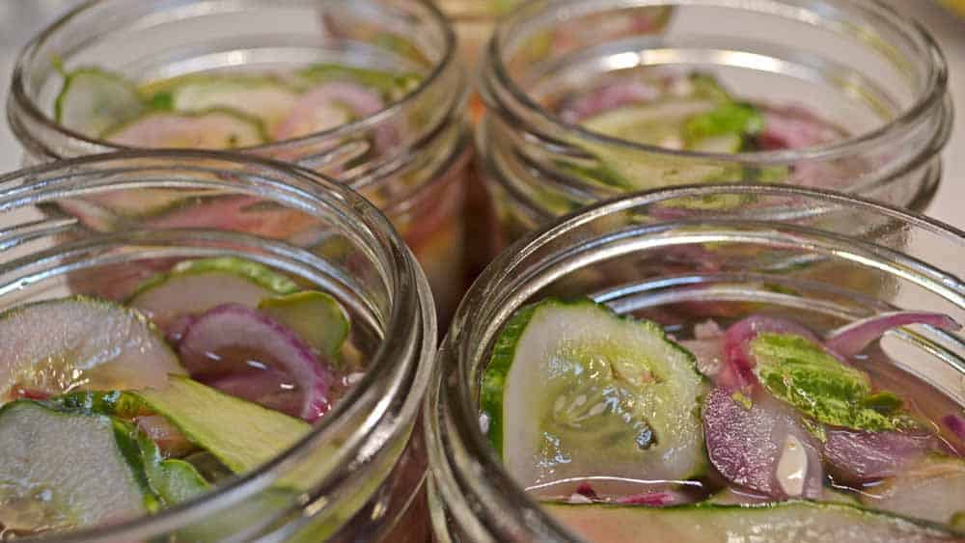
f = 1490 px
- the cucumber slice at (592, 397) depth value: 0.209 meters
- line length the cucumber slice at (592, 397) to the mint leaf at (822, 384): 0.035 meters
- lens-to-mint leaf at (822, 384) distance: 0.216 meters
